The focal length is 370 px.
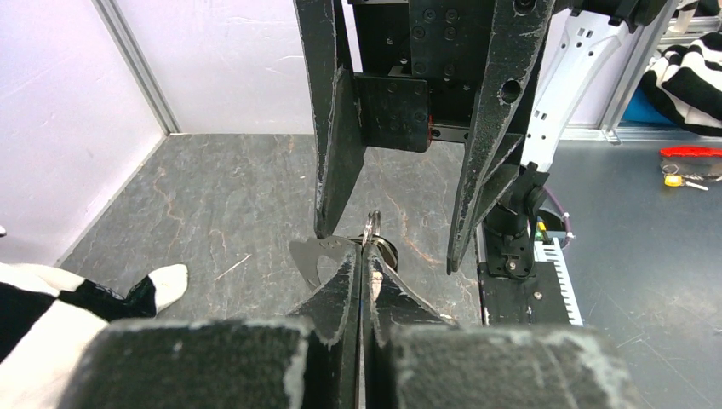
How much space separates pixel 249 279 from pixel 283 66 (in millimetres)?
461

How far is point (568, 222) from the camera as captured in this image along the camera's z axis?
23.89 inches

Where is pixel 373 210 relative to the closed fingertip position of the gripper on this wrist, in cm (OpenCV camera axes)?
(1.4, -1.1, 51.8)

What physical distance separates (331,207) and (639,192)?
68.4 cm

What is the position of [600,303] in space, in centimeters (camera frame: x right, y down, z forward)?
(32.7, 13.7, 51.0)

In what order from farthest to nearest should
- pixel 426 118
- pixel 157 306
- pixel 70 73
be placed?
pixel 70 73
pixel 157 306
pixel 426 118

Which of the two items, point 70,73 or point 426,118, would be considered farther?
point 70,73

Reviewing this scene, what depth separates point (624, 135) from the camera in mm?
760

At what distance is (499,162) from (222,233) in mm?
583

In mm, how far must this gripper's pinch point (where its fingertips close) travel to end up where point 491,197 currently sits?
79

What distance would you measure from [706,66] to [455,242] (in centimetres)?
85.2

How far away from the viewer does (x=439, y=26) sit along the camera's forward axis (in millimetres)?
165

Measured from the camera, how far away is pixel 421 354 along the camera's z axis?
0.104 ft

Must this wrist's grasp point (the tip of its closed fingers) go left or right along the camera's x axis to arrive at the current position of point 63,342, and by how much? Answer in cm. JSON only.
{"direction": "left", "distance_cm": 33.4}

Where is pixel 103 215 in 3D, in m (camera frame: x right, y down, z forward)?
(-0.511, 0.019, 0.708)

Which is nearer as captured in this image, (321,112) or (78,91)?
(321,112)

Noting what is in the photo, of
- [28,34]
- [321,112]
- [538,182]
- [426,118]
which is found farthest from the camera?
[28,34]

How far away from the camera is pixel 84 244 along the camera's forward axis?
2.158 ft

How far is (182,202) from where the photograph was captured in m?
0.718

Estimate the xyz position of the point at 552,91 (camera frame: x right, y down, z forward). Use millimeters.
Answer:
(234, -143, 460)

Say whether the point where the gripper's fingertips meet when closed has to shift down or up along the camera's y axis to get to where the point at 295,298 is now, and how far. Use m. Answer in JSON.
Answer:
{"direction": "down", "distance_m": 0.121}

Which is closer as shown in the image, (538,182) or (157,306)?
(538,182)

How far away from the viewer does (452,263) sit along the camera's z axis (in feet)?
0.537

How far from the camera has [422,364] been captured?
0.031m

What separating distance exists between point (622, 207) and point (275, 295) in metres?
0.598

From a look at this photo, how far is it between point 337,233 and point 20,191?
520 mm

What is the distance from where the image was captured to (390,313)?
7.9 cm
